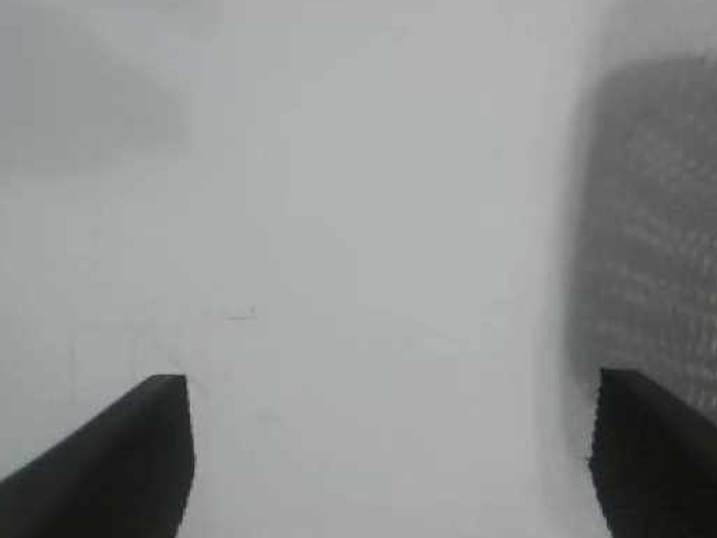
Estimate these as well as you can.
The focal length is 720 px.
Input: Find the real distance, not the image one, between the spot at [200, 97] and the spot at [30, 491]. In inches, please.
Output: The distance is about 8.6 inches.
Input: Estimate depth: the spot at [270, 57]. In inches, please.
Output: It's roughly 10.9 inches from the lens.
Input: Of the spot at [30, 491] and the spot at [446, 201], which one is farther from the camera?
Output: It's the spot at [446, 201].
